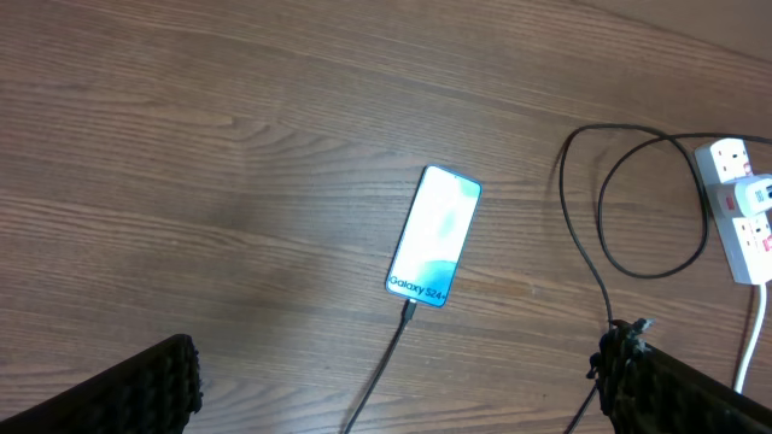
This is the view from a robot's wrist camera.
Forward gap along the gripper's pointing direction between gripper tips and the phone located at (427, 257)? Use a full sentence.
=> The forward distance from the fingertips along the gripper's pointing direction to the phone located at (427, 257) is 32.4 centimeters.
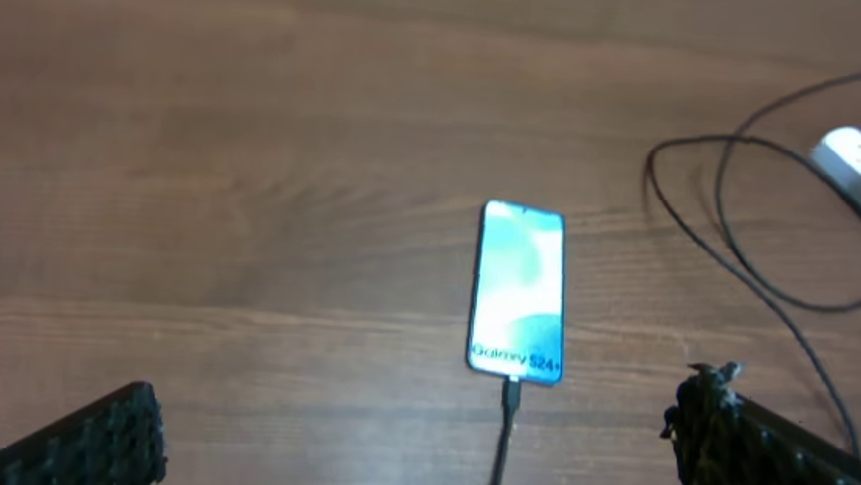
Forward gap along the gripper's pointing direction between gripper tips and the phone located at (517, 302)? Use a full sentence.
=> The forward distance from the fingertips along the gripper's pointing direction to the phone located at (517, 302) is 27.7 centimeters.
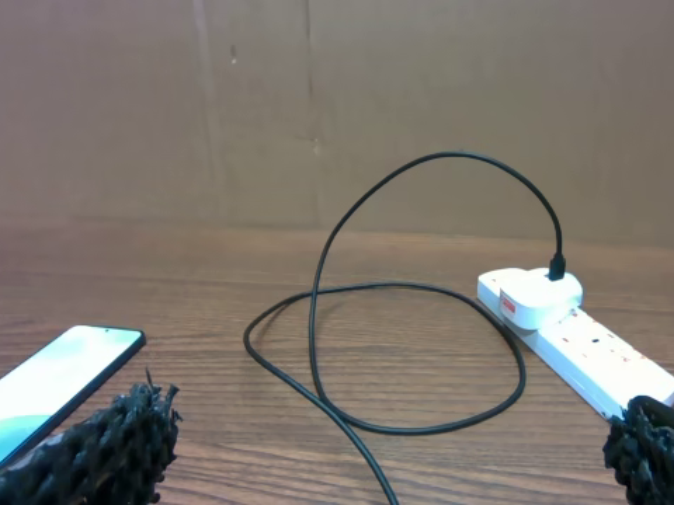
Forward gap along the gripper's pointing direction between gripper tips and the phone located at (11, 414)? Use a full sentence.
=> The forward distance from the fingertips along the gripper's pointing direction to the phone located at (11, 414) is 16.9 centimeters.
